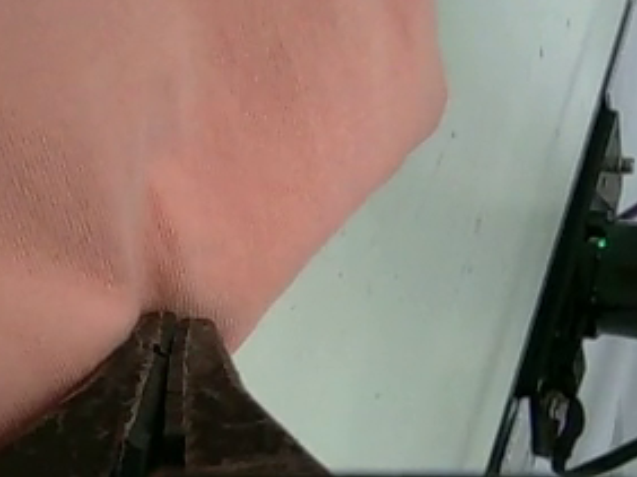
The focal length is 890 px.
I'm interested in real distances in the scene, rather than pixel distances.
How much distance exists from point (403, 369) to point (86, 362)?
168 mm

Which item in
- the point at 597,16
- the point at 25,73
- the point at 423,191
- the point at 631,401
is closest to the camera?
the point at 25,73

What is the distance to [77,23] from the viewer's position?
114 mm

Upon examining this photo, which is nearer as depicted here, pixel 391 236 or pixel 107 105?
pixel 107 105

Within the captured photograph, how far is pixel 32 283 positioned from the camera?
0.111 metres

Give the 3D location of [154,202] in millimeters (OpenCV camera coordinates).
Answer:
(-25, -6, 134)

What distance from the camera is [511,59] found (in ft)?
1.147

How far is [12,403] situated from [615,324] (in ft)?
1.374

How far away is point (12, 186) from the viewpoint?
0.106 meters

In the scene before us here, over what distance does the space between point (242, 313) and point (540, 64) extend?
274 mm

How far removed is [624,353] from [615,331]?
0.278 m

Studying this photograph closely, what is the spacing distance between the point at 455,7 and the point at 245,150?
0.514 feet

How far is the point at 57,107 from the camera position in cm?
11.1

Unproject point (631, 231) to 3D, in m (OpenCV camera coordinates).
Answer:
(0.161, -0.004, 0.485)

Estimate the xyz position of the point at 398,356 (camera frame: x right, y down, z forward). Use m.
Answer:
(0.023, 0.035, 0.271)

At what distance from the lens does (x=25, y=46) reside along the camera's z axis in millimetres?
106

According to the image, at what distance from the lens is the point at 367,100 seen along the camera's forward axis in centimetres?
17.2

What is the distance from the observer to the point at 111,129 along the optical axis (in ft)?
0.399

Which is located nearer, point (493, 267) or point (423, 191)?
point (423, 191)

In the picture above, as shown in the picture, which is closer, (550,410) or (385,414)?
(385,414)

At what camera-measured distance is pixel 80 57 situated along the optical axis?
115 mm

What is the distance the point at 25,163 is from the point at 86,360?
30 millimetres

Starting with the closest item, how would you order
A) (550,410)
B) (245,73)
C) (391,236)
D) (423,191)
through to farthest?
(245,73) < (391,236) < (423,191) < (550,410)
